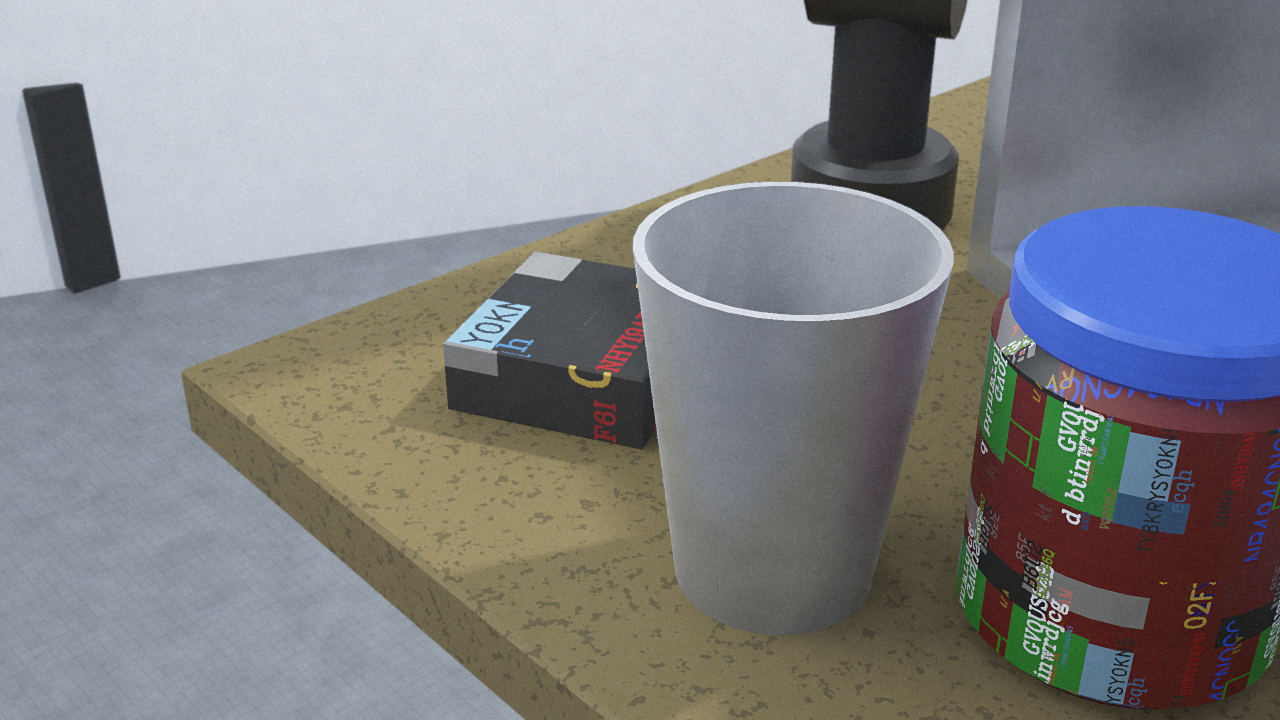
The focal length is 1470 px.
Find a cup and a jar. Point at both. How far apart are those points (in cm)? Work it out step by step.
Cup: at (784, 389), depth ≈ 36.3 cm
Jar: at (1131, 459), depth ≈ 34.8 cm
Gap across the image ≈ 8.2 cm
Depth gap = 36.3 − 34.8 = 1.5 cm
Distance = √(gap across the image² + depth gap²) = √(8.2² + 1.5²) = 8.3 cm
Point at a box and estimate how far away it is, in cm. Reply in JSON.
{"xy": [557, 353], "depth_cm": 49.8}
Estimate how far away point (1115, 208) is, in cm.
40.0
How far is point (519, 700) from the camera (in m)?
0.424
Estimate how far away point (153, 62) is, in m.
2.509
